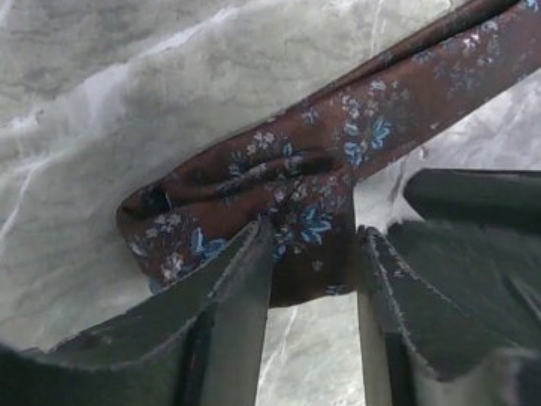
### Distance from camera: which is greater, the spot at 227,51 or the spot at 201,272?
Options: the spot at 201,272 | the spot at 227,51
the spot at 227,51

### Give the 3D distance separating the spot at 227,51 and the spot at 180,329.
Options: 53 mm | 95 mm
95 mm

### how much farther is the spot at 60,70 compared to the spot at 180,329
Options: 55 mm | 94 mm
55 mm

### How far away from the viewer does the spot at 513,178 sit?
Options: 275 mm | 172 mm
172 mm

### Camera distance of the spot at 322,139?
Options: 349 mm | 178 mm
178 mm

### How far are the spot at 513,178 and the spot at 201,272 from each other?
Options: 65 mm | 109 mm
109 mm

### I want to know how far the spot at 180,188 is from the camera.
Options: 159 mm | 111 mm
159 mm

